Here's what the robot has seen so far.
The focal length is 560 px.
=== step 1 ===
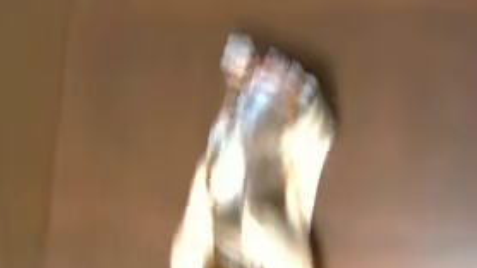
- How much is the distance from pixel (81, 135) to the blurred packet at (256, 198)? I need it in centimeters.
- Roughly 24.1 cm.
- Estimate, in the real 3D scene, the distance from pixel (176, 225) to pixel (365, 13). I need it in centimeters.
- Estimated: 26.4 cm.
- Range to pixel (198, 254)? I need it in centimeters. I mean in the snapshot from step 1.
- Depth: 51.9 cm.
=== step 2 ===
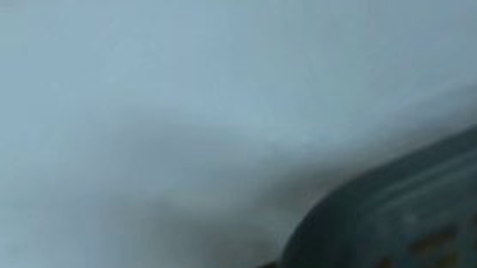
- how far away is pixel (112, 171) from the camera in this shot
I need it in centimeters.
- I'd estimate 43.5 cm.
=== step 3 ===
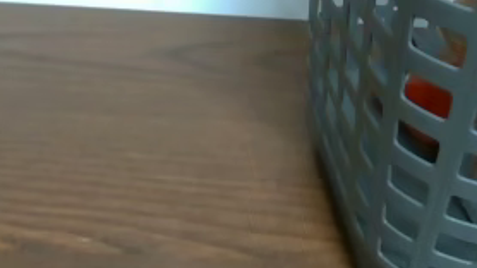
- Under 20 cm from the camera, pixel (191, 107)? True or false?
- false
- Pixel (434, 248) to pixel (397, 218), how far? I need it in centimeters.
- My estimate is 2.4 cm.
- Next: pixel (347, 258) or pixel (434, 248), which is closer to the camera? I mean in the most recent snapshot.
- That would be pixel (434, 248).
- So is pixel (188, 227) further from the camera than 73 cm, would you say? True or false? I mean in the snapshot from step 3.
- false
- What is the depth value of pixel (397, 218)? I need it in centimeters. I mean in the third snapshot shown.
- Approximately 26.5 cm.
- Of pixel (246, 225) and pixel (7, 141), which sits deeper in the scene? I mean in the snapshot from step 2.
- Pixel (246, 225) lies farther out.
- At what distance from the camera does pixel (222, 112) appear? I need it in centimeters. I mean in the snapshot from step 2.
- That's 42.2 cm.
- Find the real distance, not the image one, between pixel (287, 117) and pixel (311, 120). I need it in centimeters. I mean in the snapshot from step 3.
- roughly 3.3 cm
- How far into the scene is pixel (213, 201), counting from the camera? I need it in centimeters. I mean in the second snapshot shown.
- 48.5 cm from the camera.
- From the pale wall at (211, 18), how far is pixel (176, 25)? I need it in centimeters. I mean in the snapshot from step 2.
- About 2.4 cm, straight-line.
